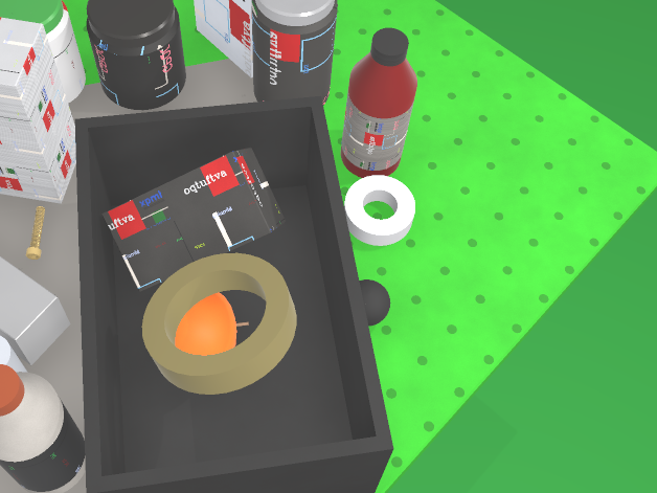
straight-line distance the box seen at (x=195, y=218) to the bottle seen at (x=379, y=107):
18.3 centimeters
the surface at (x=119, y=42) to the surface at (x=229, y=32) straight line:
12.7 centimeters
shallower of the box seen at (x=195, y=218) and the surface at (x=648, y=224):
the box seen at (x=195, y=218)
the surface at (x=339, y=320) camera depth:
69.3 centimeters
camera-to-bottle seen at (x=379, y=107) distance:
73.2 centimeters
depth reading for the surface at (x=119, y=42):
76.5 centimeters
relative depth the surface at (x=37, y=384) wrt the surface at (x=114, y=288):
-16.8 centimeters
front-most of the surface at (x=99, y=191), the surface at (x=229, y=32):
the surface at (x=99, y=191)
